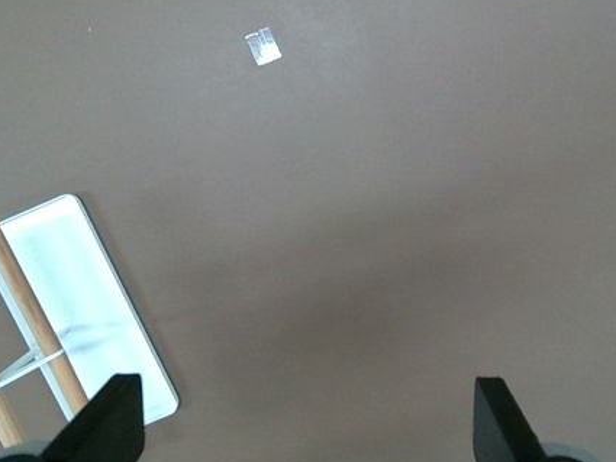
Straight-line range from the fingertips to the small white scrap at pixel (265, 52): 41.1 cm.
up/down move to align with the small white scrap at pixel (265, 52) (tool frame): Up 14.5 cm.
